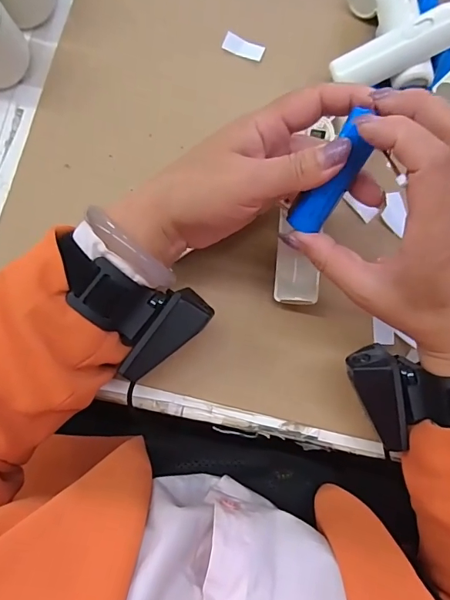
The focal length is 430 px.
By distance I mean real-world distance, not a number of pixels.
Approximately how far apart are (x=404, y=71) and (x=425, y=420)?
0.266 metres

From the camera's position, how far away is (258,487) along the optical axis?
39.0 centimetres

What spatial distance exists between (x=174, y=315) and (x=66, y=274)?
70mm

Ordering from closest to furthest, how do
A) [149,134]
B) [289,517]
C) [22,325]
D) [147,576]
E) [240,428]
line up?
[147,576]
[22,325]
[289,517]
[240,428]
[149,134]

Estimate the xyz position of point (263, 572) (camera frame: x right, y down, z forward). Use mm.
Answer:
(22, 157, 247)

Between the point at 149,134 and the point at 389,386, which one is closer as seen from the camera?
the point at 389,386

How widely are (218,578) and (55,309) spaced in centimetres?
17.7

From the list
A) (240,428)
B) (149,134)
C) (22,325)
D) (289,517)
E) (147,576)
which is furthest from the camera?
(149,134)

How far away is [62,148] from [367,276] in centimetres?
26.7

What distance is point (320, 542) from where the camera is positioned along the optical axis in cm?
26.3

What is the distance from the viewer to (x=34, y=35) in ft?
1.245

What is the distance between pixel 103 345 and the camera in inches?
10.62

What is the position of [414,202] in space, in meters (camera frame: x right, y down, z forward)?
(0.091, -0.047, 0.213)

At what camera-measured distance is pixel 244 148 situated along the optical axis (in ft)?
0.788

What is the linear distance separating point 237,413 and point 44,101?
0.304 metres

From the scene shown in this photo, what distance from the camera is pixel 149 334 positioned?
0.920 ft

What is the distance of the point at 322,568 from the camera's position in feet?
0.827

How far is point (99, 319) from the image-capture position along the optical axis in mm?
259

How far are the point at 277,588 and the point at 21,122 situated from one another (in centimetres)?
39.1

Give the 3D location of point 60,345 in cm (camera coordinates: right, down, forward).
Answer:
(-9.7, 2.7, 25.4)

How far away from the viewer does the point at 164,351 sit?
0.949 feet

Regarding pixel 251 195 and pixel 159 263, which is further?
pixel 159 263

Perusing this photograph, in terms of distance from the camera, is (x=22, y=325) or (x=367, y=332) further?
(x=367, y=332)
